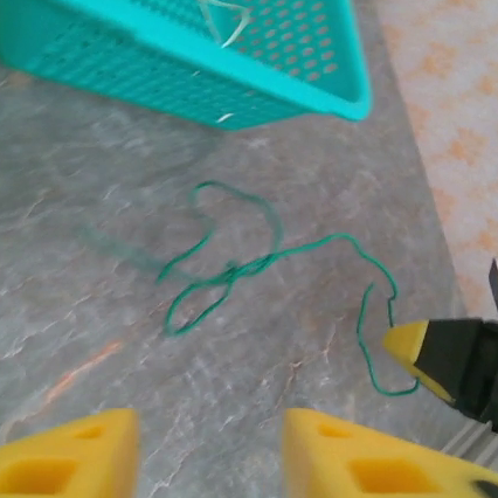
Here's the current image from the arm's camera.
Query: What's the straight-line gap from fingertip to the teal basket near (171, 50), in cm? Leave out the unit.
Result: 17.0
